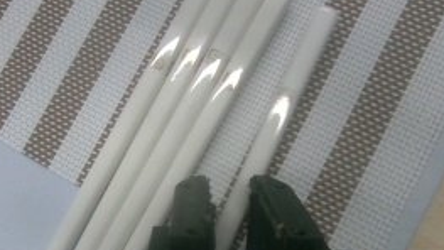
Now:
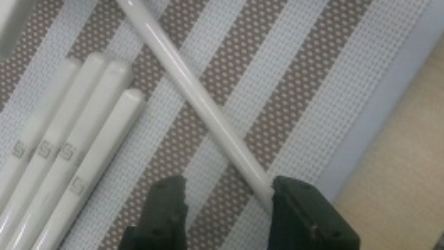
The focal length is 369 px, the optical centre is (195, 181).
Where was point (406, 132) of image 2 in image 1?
out of view
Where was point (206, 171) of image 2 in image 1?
[357, 71]
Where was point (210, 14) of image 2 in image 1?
out of view
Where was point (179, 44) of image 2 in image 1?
out of view
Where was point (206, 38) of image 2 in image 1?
out of view
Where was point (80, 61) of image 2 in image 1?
out of view
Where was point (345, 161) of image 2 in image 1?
out of view
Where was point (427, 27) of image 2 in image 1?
out of view
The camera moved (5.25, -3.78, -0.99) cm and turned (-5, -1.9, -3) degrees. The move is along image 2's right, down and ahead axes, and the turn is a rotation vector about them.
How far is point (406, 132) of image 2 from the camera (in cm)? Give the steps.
In image 1: out of view, so can't triangulate
Estimated depth: about 12.8 cm
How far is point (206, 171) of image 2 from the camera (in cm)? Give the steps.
In image 1: (357, 71)
Lens distortion: small
Without the rotation = (357, 71) rotated by (5, 1.9, 3) degrees = (384, 42)
Shift in x = 384 - 206 = 178 px
Pixels from centre = 384 - 195 = 189 px
Depth = (focal length * move right - pixels from centre * move ahead) / shift = (369 * 5.25 - 189 * (-0.99)) / 178 = (1937.25 - (-187.11)) / 178 = 2124.36 / 178 = 11.9 cm
